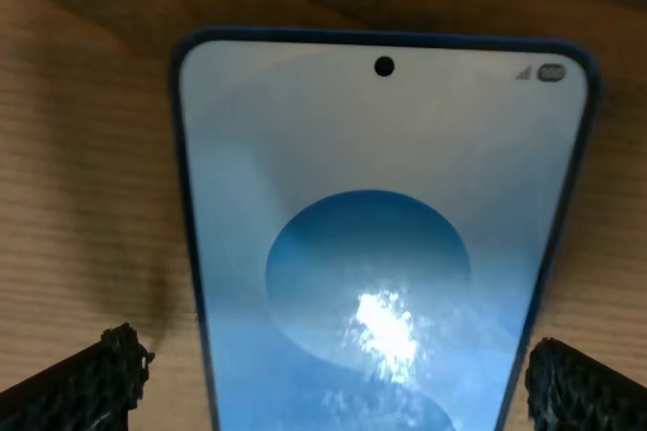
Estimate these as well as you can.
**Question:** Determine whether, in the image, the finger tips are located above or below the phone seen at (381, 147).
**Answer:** Below.

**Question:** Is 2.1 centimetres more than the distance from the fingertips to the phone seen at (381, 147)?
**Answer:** No.

